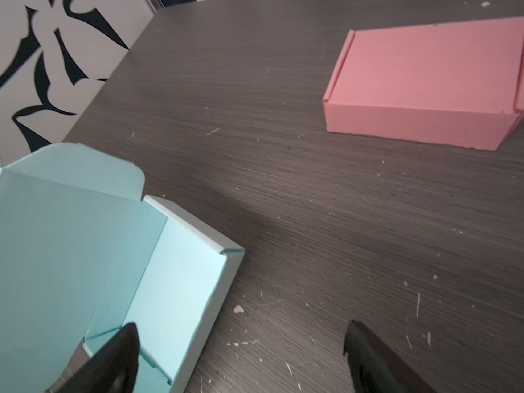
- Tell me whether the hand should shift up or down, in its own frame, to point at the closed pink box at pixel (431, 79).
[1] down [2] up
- 2
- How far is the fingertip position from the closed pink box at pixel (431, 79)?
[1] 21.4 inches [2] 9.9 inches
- 2
